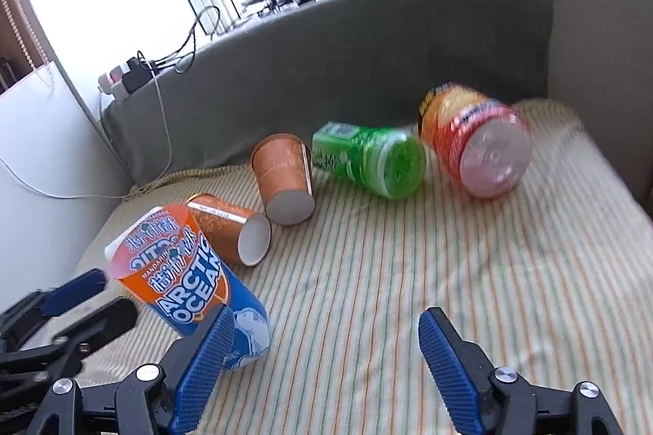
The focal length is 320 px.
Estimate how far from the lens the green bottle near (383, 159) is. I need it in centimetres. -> About 27.1 centimetres.
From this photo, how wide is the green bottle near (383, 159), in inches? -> About 2.4 inches.
